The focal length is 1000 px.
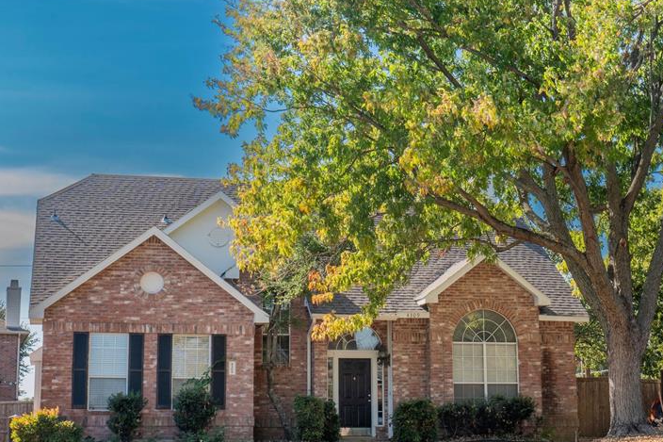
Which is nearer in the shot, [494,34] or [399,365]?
[494,34]

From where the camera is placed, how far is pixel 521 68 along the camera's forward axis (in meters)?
17.9

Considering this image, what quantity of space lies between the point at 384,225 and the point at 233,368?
8.78 meters

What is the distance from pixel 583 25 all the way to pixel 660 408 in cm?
1846

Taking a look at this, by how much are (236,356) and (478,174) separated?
11519mm

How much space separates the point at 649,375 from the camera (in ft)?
126

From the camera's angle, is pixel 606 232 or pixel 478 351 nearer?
pixel 606 232

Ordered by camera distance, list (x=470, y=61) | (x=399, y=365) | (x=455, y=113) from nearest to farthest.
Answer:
(x=455, y=113) < (x=470, y=61) < (x=399, y=365)

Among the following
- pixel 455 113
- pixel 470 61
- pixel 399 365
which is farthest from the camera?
pixel 399 365

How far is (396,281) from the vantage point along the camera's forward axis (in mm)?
19860

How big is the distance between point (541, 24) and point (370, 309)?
6.45 m

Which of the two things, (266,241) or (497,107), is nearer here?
(497,107)

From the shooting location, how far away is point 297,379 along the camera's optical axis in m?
27.4

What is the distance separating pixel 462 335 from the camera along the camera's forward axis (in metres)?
27.6

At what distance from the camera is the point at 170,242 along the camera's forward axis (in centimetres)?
2634

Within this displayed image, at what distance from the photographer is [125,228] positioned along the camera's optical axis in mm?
30351

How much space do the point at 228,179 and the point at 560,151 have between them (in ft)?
22.6

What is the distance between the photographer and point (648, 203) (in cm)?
2298

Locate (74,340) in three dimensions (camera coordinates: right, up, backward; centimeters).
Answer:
(-655, -305, -2561)

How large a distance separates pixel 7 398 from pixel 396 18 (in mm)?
33201

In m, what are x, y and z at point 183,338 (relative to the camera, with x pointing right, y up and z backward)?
(-3.89, -3.09, -26.31)

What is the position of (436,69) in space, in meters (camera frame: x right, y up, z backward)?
(2.02, 2.92, -19.22)

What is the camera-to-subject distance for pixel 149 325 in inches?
1026
